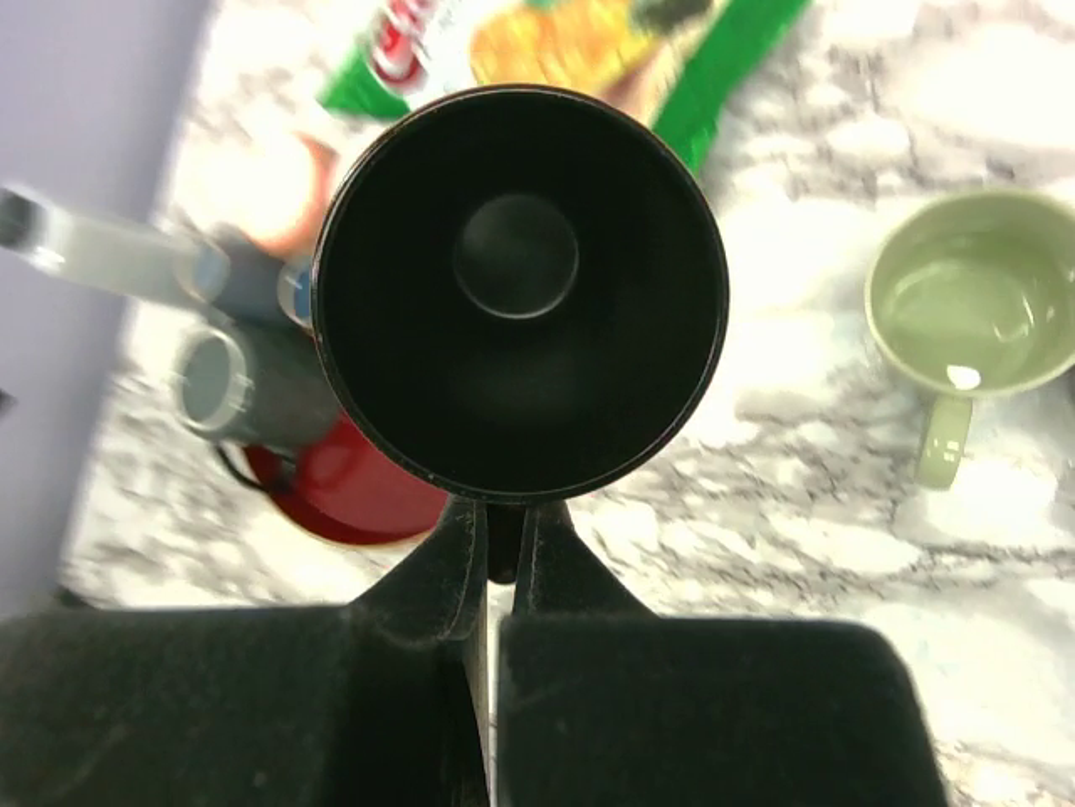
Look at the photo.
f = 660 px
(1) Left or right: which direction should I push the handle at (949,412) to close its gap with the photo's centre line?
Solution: left
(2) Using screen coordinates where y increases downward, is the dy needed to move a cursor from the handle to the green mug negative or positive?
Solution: negative
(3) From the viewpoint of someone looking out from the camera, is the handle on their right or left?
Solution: right
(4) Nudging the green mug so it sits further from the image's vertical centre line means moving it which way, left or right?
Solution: right
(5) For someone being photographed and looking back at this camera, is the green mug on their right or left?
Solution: left
